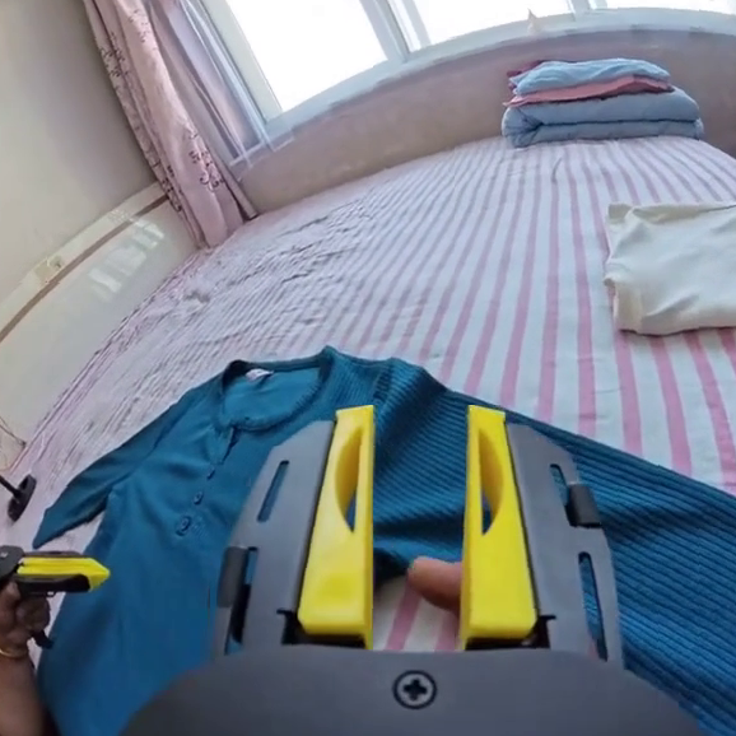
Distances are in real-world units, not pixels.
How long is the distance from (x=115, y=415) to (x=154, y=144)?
2500 millimetres

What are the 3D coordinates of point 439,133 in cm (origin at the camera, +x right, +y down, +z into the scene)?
(40.1, -149.9, 199.6)

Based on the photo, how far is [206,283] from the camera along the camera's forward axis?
1937 mm

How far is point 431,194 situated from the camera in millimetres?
1268

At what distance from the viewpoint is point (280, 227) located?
2088 millimetres

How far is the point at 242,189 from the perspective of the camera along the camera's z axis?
2827 millimetres

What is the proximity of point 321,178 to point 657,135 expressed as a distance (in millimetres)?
2193

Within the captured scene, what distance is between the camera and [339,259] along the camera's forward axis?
3.737 feet

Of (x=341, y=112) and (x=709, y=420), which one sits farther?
(x=341, y=112)

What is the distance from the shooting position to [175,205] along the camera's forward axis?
2.769 meters

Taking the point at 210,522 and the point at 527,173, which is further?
the point at 527,173

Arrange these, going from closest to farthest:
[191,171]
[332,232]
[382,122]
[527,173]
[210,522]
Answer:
[210,522] → [527,173] → [332,232] → [382,122] → [191,171]

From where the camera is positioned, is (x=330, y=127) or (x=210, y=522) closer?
(x=210, y=522)

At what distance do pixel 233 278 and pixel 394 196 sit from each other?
85.7 centimetres

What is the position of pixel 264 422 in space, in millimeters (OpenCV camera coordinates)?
(-196, 97, 656)

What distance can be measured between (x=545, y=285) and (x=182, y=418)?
0.871m

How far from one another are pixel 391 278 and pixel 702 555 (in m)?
0.808

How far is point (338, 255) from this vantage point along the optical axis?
3.876ft

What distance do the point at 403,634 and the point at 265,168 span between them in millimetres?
3096

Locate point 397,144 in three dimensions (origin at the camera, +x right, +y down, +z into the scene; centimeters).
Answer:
(15.4, -149.0, 215.6)

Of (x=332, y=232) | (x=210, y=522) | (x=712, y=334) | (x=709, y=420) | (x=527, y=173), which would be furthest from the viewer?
(x=332, y=232)

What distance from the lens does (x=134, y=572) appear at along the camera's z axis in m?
0.529

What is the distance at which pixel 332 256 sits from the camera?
1.196 m
